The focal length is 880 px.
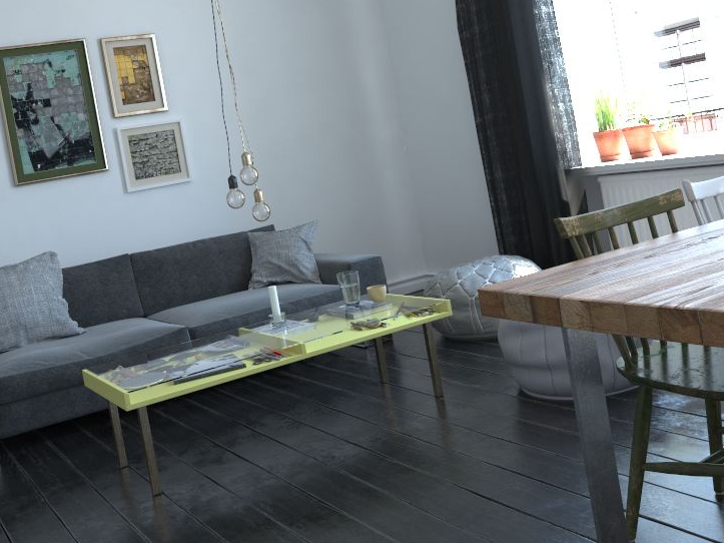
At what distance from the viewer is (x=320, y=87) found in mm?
6028

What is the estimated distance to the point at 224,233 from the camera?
5696 mm

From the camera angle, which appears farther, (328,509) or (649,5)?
(649,5)

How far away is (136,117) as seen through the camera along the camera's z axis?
536cm

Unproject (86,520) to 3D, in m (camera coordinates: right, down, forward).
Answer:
(-0.93, 0.84, 3.04)

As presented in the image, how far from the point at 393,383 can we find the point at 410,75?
2780 mm

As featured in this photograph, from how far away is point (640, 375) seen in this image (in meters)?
2.15

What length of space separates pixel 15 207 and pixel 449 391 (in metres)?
2.79

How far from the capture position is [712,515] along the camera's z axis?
7.86 feet

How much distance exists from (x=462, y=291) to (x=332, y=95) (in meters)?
2.11

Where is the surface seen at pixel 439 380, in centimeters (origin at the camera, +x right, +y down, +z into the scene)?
(32, 45, 379)

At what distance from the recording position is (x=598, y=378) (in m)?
2.02

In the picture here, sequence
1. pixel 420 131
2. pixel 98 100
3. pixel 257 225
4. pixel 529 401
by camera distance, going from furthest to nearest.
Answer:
pixel 420 131, pixel 257 225, pixel 98 100, pixel 529 401

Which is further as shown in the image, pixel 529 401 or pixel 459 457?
pixel 529 401

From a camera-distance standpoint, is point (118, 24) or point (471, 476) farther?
point (118, 24)

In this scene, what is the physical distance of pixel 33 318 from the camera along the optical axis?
440cm

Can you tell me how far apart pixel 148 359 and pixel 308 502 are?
862 cm

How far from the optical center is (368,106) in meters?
6.23

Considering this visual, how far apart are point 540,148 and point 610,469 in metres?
3.21

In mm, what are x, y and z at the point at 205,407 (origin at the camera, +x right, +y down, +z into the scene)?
(-744, 641, 4240)

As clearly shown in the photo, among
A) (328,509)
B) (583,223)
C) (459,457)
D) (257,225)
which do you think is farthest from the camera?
(257,225)

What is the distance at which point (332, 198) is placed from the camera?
6105mm

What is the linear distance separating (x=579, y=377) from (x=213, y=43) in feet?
14.0
